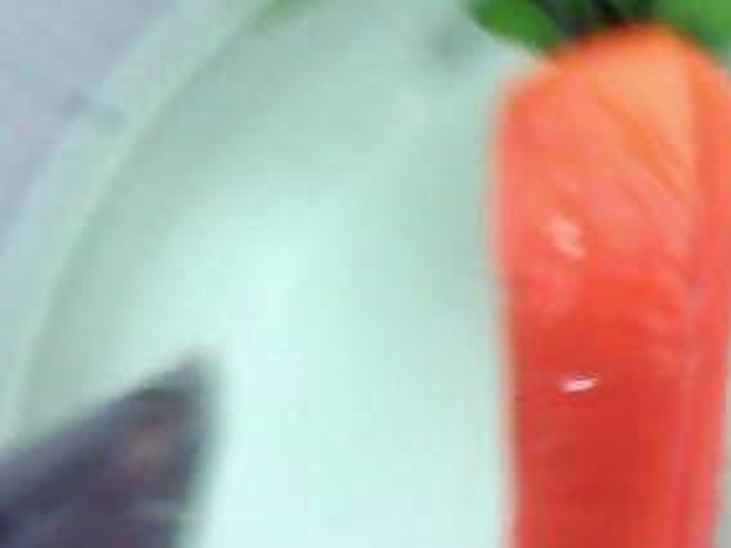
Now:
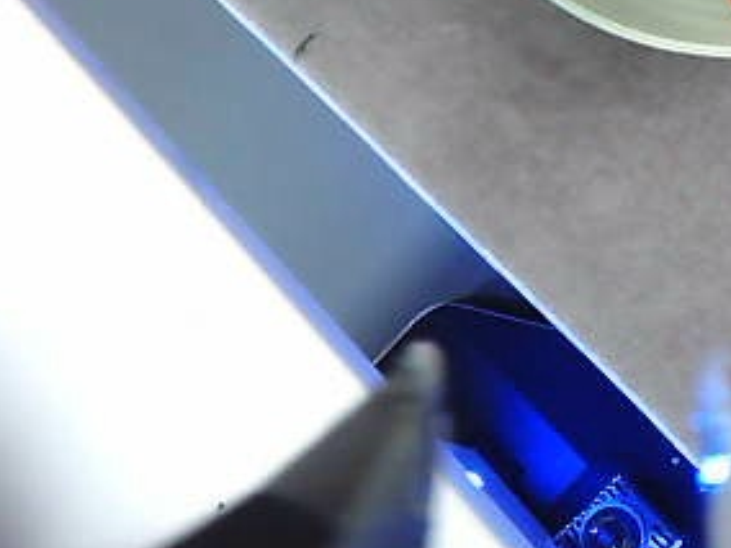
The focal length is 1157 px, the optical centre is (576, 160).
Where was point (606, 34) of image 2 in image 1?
out of view
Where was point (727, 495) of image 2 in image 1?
on the gripper
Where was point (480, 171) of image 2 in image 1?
out of view
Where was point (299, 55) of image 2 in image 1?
out of view
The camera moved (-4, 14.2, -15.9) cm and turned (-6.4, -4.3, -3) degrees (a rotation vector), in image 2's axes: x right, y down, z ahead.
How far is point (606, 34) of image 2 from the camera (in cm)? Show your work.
Same point in image 1: out of view, so can't triangulate
Estimated depth ≈ 34.0 cm
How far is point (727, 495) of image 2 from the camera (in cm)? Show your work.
Same point in image 1: it moves with the camera, so can't triangulate
Estimated depth ≈ 11.5 cm
